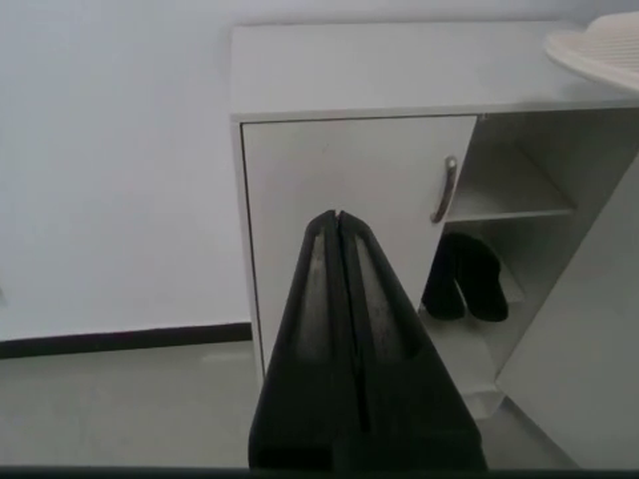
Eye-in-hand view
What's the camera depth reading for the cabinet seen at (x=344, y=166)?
about 422 mm
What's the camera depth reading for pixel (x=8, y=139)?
about 621 mm
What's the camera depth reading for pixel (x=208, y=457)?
about 845 mm
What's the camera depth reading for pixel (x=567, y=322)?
about 668 mm
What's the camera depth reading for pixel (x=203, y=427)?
about 885 mm
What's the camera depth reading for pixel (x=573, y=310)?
about 654 mm
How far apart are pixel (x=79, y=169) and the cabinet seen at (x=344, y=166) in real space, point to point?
about 473 mm
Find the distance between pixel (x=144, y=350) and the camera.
about 988 mm
